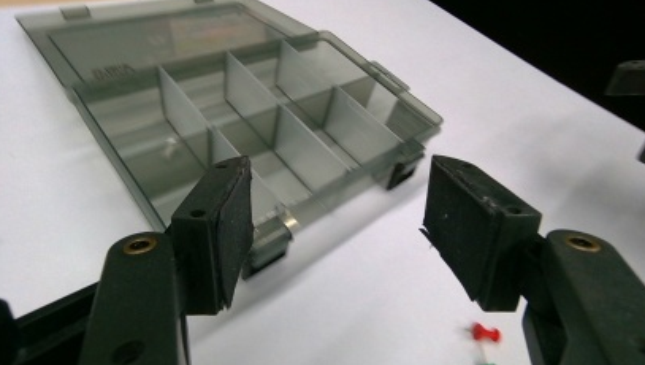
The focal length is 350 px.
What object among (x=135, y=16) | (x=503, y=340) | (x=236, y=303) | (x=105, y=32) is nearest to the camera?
(x=236, y=303)

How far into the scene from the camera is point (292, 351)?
0.16 m

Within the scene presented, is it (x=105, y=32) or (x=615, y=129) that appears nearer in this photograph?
(x=105, y=32)

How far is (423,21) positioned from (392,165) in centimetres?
32.7

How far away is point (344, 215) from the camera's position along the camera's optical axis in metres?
0.22

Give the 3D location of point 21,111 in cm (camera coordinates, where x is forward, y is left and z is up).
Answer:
(21.6, 19.3, 4.5)

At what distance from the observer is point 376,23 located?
1.393 feet

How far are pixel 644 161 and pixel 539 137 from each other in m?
0.14

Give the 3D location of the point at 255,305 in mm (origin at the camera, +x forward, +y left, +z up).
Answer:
(173, 34, -62)

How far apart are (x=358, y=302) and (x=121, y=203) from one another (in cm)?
14.3

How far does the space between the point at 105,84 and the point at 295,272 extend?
0.15 metres

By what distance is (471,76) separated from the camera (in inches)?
15.52

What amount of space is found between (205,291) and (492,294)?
0.216 feet

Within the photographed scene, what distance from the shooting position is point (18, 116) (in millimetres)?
213

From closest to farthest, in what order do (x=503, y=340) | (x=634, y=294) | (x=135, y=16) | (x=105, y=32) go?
1. (x=634, y=294)
2. (x=503, y=340)
3. (x=105, y=32)
4. (x=135, y=16)

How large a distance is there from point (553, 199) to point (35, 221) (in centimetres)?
35.8

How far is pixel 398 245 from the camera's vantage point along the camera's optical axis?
0.22 m

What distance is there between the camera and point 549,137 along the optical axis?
13.68 inches

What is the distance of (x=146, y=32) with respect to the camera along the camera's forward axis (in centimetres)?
29.5

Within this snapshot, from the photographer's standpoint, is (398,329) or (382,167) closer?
(398,329)

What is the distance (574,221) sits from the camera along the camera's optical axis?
0.27m

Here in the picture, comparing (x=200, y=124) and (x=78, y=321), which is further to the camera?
(x=200, y=124)

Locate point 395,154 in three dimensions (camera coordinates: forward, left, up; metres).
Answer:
(0.216, -0.046, 0.017)
